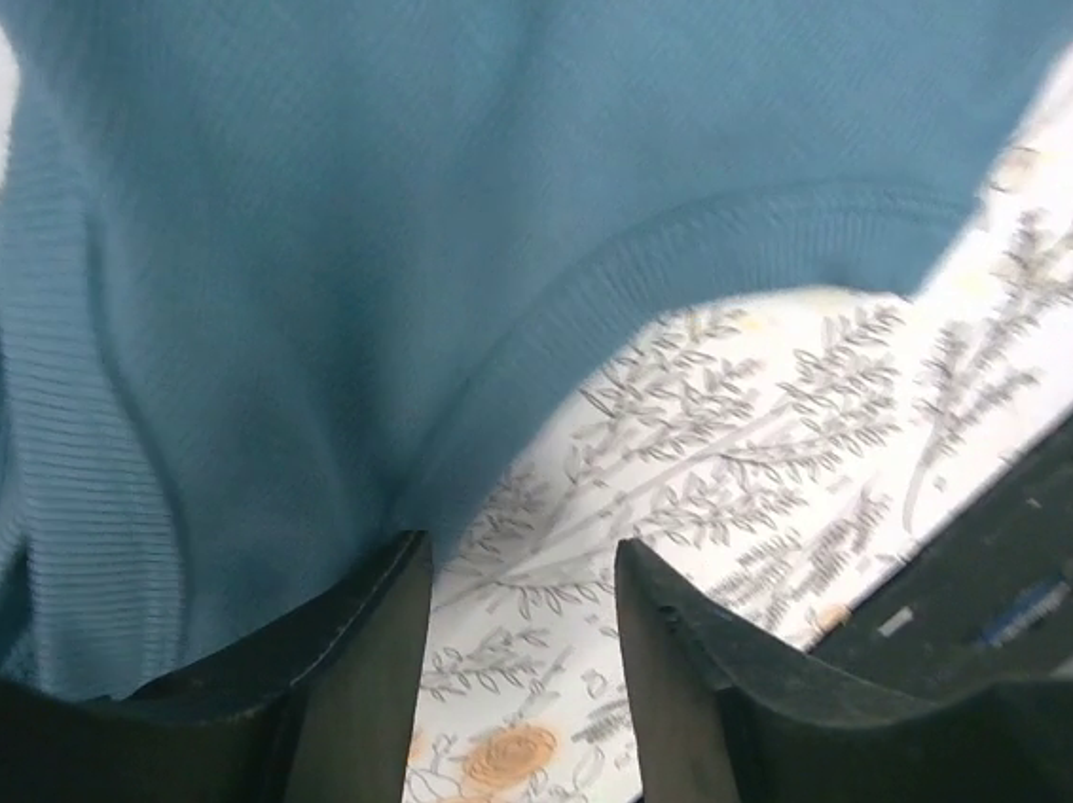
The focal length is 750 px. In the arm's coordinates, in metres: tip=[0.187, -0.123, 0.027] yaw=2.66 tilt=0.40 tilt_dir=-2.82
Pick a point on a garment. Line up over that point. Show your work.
Garment: at (308, 250)
Going straight down, the gripper lands at: (503, 510)
Offset right in the picture ≈ -0.031 m
Offset up in the picture ≈ 0.062 m
Picture right, in the arm's axes = (cos(yaw), sin(yaw)) = (cos(2.66), sin(2.66)) = (-0.886, 0.463)
Picture up, in the arm's axes = (-sin(yaw), cos(yaw)) = (-0.463, -0.886)
Move = offset right × picture right + offset up × picture up = -0.031 × (-0.886, 0.463) + 0.062 × (-0.463, -0.886) = (-0.001, -0.069) m
New position = tip + move = (0.187, -0.123) + (-0.001, -0.069) = (0.186, -0.192) m
Distance to move = √((-0.001)² + (-0.069)²) = 0.069 m
Lined up to begin with (within 0.02 m)? 0.069 ≥ 0.02, so no
